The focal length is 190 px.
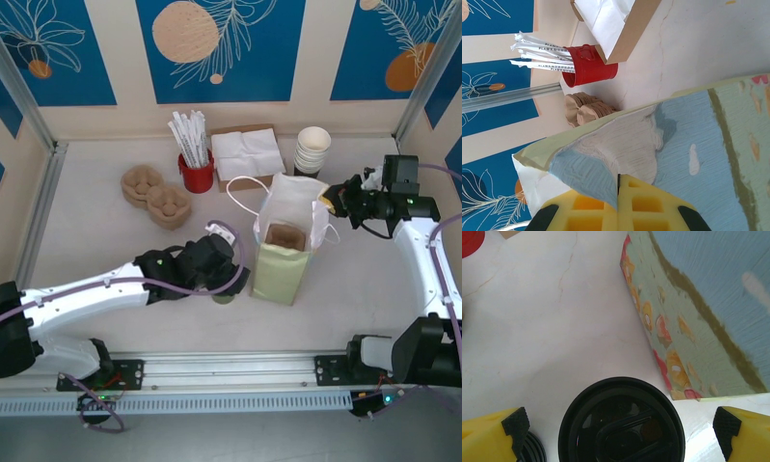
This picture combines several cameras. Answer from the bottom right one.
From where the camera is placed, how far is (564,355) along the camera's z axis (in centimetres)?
25.6

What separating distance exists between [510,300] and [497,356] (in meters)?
0.084

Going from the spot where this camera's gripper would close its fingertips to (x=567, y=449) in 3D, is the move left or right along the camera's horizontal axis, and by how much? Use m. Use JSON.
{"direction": "left", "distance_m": 0.035}

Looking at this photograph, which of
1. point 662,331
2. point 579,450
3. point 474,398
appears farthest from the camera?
point 474,398

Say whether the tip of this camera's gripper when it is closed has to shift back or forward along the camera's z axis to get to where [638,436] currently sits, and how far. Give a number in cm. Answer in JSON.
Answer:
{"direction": "forward", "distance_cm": 3.1}

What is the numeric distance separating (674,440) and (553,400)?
0.167 meters

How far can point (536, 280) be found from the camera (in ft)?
0.938

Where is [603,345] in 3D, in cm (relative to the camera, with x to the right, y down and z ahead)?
(-1.8, -0.1, 26.2)

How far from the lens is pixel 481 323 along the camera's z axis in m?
0.264

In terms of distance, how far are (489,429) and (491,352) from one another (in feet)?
0.726

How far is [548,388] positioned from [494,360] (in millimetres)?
83

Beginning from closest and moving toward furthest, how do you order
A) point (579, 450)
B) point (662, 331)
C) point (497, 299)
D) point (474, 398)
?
point (579, 450)
point (662, 331)
point (474, 398)
point (497, 299)

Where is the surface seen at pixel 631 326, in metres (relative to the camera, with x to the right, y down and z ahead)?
(0.021, -0.028, 0.271)

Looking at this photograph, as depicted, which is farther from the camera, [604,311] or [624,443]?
[604,311]

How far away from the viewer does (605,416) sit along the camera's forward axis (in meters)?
0.127

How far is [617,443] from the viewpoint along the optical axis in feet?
0.403

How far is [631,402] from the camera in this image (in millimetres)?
129

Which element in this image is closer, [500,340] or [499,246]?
[500,340]

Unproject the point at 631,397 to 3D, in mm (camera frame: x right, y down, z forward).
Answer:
(10, 35, 130)

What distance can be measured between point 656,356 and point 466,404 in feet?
0.815

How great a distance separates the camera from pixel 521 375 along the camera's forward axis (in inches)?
9.71

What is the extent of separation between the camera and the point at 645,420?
12.6 centimetres

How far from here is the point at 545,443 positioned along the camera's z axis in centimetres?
22.6

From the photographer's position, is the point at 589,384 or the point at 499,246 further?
the point at 499,246

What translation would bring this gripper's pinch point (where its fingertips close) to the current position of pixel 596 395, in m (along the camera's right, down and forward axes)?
(-0.015, -0.001, 0.038)

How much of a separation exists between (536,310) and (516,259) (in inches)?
3.78

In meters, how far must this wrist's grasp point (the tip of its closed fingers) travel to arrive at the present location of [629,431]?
0.038
